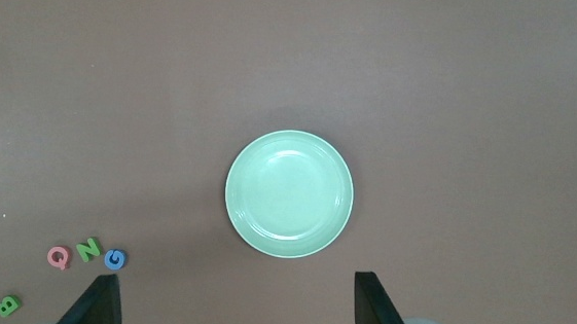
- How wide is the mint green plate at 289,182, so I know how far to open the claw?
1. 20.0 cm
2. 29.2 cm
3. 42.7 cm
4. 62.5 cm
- 1
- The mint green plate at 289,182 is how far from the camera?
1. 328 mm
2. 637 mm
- 2
